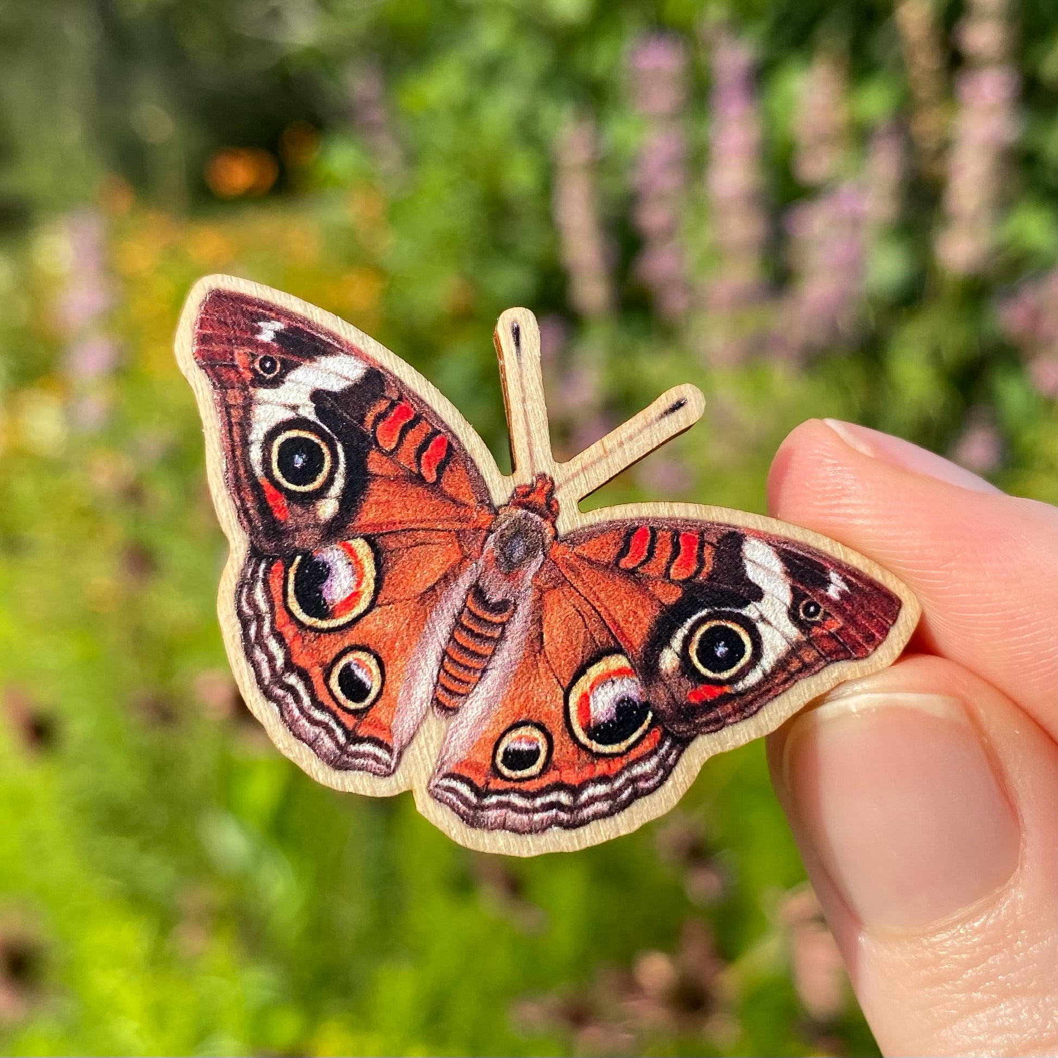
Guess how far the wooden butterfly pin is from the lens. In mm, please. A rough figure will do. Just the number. 69
